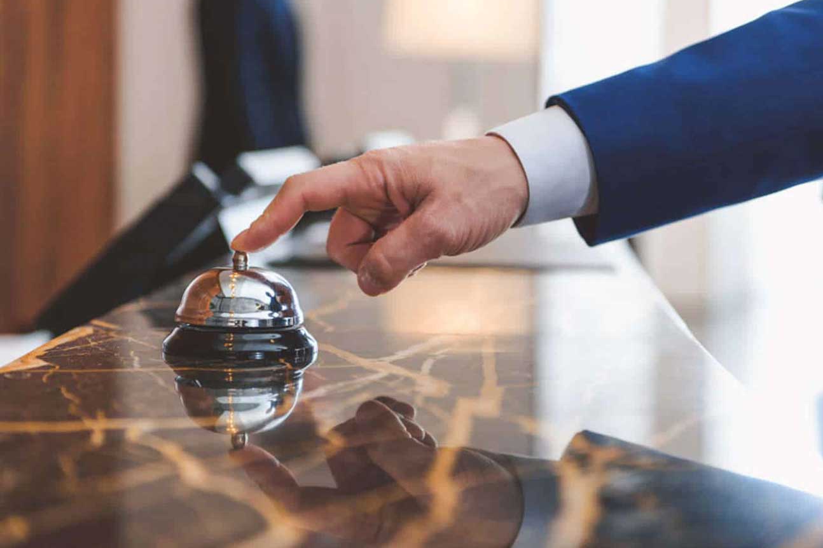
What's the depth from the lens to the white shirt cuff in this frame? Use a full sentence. From where the picture was taken, the white shirt cuff is about 98 cm away.
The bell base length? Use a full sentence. The longest visible dimension of the bell base is 9 cm.
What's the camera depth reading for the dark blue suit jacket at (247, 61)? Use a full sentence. The dark blue suit jacket at (247, 61) has a depth from the camera of 353 cm.
